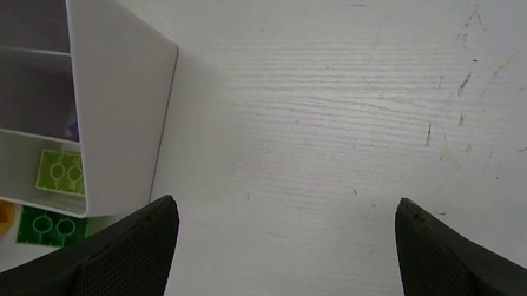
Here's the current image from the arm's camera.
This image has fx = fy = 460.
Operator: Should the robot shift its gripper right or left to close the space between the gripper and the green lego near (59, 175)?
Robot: Left
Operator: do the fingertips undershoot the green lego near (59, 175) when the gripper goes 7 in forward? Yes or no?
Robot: No
